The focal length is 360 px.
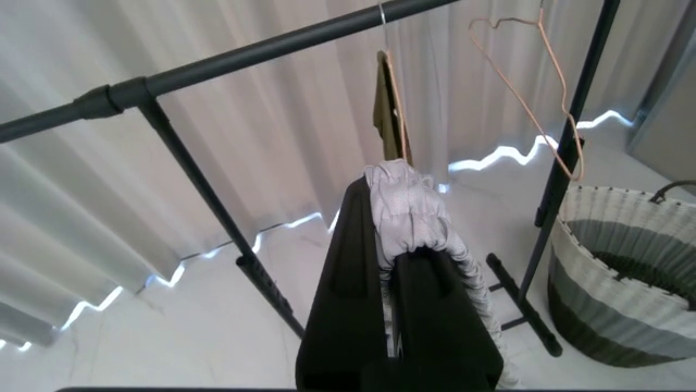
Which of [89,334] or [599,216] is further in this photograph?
[89,334]

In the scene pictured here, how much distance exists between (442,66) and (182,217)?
3.833ft

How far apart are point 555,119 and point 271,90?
51.03 inches

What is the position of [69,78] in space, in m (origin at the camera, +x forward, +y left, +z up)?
(0.943, 0.750, 0.321)

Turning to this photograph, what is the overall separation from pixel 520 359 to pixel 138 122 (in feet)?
4.60

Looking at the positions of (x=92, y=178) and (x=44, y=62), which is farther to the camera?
(x=92, y=178)

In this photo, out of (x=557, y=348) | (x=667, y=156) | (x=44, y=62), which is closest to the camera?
(x=44, y=62)

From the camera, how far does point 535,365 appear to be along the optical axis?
3.623 ft

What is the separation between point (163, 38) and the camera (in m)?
0.97

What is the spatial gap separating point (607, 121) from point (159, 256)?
2.19 meters

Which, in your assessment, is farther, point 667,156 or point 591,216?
point 667,156

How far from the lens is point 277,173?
1.46m

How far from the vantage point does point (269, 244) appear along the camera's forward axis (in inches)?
64.37

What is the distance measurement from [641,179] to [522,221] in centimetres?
54.6

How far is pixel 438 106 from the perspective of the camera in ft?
4.51

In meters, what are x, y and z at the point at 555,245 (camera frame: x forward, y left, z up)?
(0.966, -0.570, -0.131)

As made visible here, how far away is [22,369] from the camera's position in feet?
4.71

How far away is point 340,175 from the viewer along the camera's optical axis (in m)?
1.56

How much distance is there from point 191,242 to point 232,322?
41.7cm

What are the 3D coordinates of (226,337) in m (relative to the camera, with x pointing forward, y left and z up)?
(1.350, 0.460, -0.533)

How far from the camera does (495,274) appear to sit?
1318mm

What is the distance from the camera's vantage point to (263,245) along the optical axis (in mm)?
1636

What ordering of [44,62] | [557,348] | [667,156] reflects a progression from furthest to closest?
[667,156], [557,348], [44,62]
